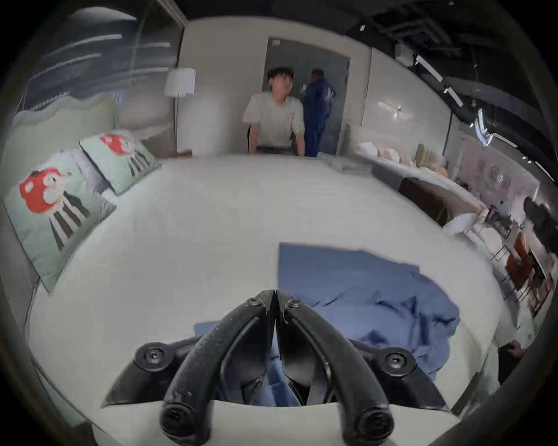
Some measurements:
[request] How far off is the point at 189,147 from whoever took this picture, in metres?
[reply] Looking through the camera, the point at 189,147 is about 2.12 metres away.
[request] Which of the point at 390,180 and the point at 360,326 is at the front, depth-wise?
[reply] In the depth comparison of the point at 390,180 and the point at 360,326, the closer one is the point at 360,326.
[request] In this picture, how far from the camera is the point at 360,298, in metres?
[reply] From where the picture was taken, the point at 360,298 is about 0.26 metres away.
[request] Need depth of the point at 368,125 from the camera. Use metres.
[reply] Relative to the camera, the point at 368,125 sits at a depth of 2.52 metres.
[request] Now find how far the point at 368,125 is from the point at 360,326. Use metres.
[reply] Taking depth into account, the point at 360,326 and the point at 368,125 are 3.46 metres apart.
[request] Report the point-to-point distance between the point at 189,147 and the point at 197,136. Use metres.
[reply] The real-world distance between the point at 189,147 and the point at 197,136 is approximately 0.22 metres.
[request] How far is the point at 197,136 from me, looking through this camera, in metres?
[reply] Along the camera's viewing axis, the point at 197,136 is 2.07 metres out.
